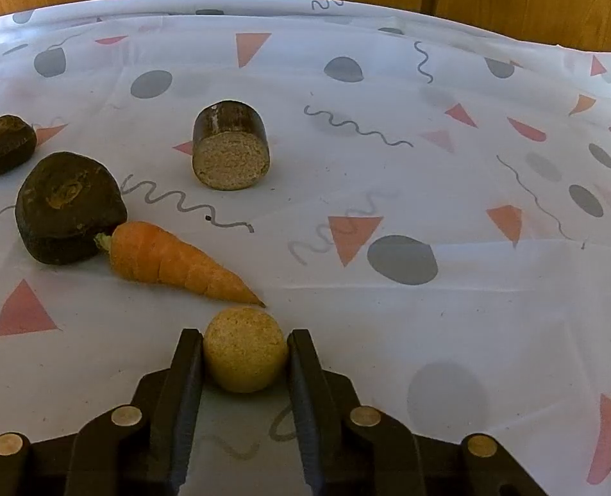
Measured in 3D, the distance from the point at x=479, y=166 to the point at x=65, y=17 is 42.9cm.
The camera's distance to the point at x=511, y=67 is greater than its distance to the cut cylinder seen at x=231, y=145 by 11.5cm.
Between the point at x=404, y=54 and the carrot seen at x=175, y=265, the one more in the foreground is the carrot seen at x=175, y=265.
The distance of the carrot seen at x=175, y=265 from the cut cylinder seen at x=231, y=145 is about 5.9cm.
